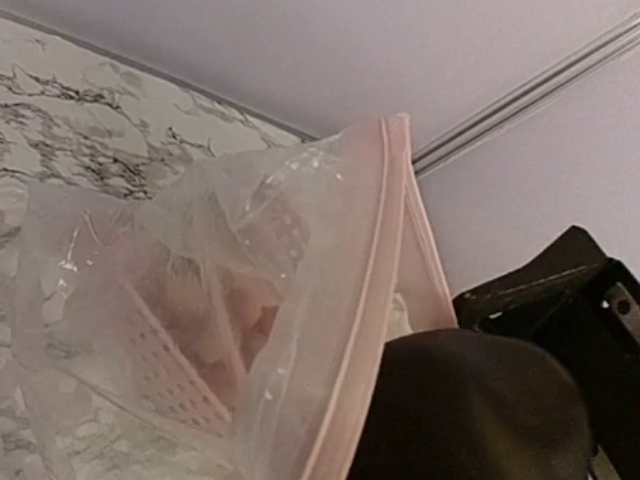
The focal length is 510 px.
Input: Tell which is farther away: the spot at 104,115 or the spot at 457,76.
Output: the spot at 457,76
Input: Tell which is farther away: the spot at 212,122 or the spot at 625,328.
Output: the spot at 212,122
Input: Tell which is farther away: the spot at 450,236 or the spot at 628,276.
Output: the spot at 450,236
Input: distance camera the spot at 208,8
Report lengths in cm. A rough figure will do.
Output: around 51cm
